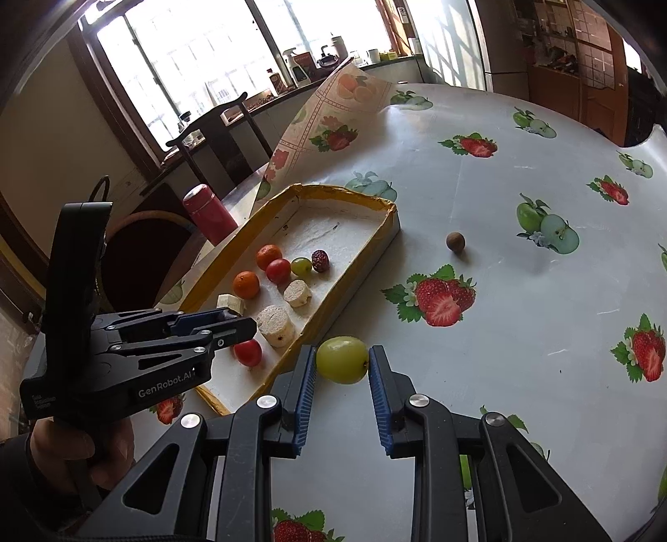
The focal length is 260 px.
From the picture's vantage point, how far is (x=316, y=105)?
1.379 feet

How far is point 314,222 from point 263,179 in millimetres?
177

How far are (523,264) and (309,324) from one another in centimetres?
23.3

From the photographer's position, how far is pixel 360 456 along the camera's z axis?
0.175 meters

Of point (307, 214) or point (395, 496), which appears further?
point (307, 214)

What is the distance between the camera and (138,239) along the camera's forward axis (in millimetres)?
1065

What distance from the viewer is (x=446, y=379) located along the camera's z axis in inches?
7.64

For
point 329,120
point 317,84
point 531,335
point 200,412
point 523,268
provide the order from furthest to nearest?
point 317,84
point 329,120
point 200,412
point 523,268
point 531,335

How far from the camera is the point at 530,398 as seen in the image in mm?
151

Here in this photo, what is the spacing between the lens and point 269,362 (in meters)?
0.256

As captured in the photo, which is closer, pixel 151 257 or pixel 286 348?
pixel 286 348

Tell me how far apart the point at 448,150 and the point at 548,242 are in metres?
0.206

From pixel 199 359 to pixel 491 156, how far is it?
423 millimetres

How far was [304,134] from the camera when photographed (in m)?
0.443

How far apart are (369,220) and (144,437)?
1.512 feet

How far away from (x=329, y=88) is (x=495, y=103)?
0.342 metres

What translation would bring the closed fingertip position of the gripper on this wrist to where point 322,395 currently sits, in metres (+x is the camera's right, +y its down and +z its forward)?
(-0.017, 0.063, 0.091)

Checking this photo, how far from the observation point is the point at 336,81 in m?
0.407

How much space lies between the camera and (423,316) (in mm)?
239

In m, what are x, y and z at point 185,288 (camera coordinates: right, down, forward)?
(-0.253, 0.002, 0.364)

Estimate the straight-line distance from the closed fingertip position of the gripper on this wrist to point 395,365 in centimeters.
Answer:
10.7

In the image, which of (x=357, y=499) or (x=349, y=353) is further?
(x=357, y=499)

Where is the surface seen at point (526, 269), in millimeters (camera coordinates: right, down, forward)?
(199, -19, 222)

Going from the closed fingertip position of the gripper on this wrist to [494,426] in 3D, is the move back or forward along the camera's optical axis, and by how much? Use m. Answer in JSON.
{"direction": "back", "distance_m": 0.069}

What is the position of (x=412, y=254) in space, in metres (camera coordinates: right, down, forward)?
(0.083, -0.038, 0.286)

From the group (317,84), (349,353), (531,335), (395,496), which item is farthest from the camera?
(317,84)

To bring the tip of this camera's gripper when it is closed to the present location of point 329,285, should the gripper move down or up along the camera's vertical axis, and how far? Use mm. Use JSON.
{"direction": "up", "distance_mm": 38}
